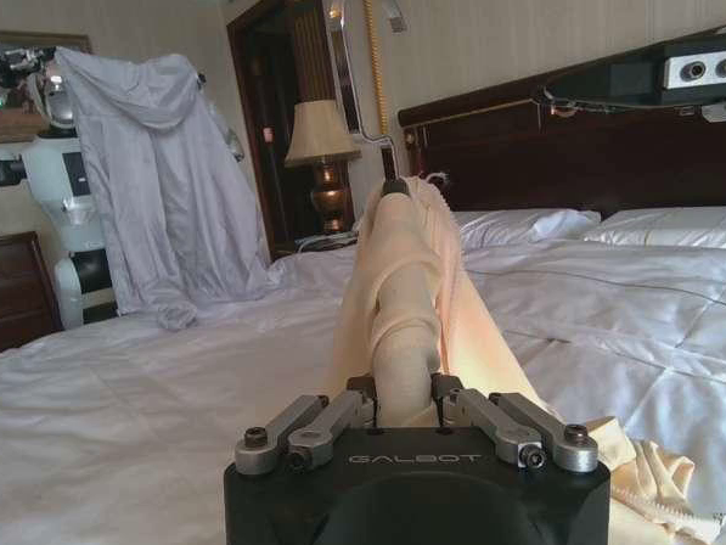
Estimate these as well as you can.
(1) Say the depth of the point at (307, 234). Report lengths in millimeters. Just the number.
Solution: 3991
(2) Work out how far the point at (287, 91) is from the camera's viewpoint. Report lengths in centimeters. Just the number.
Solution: 377.2
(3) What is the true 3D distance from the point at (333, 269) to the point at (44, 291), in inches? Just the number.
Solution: 78.4
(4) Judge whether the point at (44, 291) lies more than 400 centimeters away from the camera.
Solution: no
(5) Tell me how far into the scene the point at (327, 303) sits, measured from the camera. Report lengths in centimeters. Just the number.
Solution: 130.8
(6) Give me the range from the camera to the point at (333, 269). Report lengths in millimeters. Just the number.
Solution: 1501
